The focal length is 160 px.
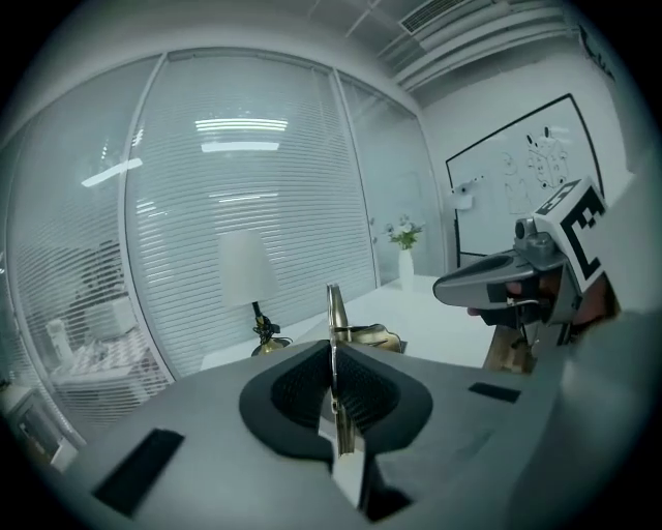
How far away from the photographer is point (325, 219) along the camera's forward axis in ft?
2.370

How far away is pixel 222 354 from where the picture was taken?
1.535ft

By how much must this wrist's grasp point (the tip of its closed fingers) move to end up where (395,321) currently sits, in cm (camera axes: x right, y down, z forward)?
(22.2, 14.8, 40.5)

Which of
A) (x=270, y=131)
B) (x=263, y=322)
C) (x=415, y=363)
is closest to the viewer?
(x=415, y=363)

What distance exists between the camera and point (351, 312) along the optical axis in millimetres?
654

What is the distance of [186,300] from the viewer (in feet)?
1.432

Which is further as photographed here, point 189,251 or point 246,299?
point 189,251

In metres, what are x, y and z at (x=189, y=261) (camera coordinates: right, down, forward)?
(-0.499, -0.013, 0.442)

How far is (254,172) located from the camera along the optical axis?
0.543 m

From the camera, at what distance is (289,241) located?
0.638 m

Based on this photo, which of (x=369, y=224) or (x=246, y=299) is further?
(x=369, y=224)

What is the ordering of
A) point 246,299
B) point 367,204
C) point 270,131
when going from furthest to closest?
1. point 367,204
2. point 270,131
3. point 246,299

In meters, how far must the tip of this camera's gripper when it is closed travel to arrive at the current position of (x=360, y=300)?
0.670

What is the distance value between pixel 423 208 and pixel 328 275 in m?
1.115

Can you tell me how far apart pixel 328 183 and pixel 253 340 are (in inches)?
30.87

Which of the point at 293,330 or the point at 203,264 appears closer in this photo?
the point at 203,264

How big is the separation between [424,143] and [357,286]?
1.795 metres

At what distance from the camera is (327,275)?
739 mm

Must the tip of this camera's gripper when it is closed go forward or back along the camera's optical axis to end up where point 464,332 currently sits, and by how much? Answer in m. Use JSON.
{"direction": "forward", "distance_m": 0.242}

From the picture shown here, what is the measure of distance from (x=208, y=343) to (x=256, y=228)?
1.601 ft

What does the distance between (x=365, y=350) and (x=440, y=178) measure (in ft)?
6.455

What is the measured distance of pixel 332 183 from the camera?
73.4cm

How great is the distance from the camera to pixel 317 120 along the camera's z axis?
0.668 metres

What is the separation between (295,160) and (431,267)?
4.810ft

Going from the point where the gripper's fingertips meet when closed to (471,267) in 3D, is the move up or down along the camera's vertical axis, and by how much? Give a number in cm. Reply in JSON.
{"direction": "up", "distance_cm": 5.0}

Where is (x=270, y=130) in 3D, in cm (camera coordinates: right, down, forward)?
(-27.4, -60.8, 55.3)

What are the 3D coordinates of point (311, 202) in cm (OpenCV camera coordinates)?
(-8.7, -28.6, 68.1)
